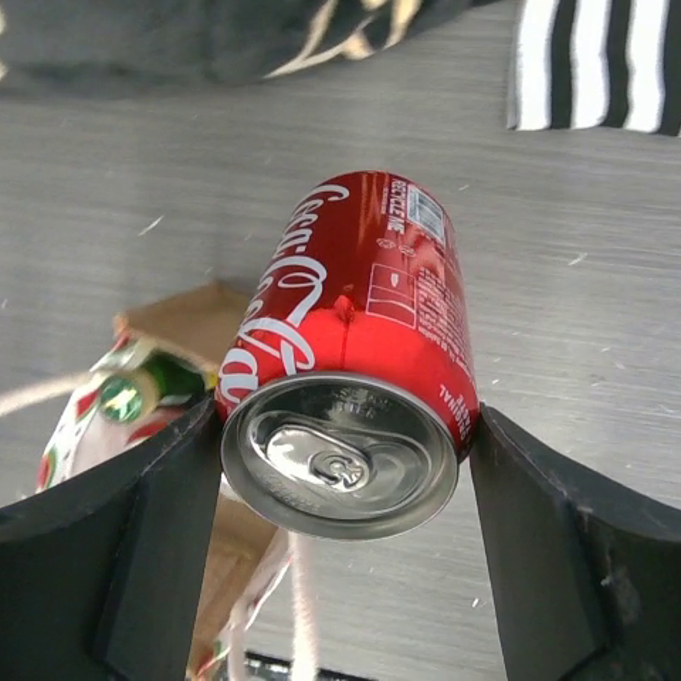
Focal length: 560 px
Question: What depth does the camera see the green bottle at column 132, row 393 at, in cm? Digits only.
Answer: 28.6

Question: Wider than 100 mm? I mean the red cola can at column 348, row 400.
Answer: no

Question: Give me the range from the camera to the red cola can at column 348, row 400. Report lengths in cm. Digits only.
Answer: 11.7

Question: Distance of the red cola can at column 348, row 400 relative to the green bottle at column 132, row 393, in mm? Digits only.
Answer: 203

